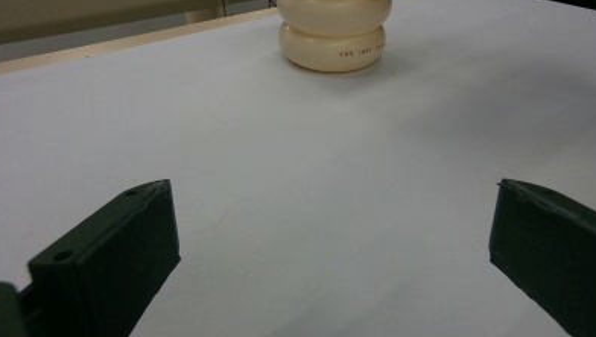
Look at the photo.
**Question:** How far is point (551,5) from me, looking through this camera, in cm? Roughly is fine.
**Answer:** It's roughly 46 centimetres from the lens.

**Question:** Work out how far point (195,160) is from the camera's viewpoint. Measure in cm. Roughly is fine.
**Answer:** Around 22 centimetres.

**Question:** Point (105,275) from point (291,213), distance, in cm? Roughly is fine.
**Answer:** It's about 12 centimetres.

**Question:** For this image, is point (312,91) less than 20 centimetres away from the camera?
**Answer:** No

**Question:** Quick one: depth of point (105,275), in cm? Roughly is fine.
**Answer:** Point (105,275) sits about 6 centimetres away.

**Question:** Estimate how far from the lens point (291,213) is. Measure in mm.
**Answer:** That's 181 millimetres.

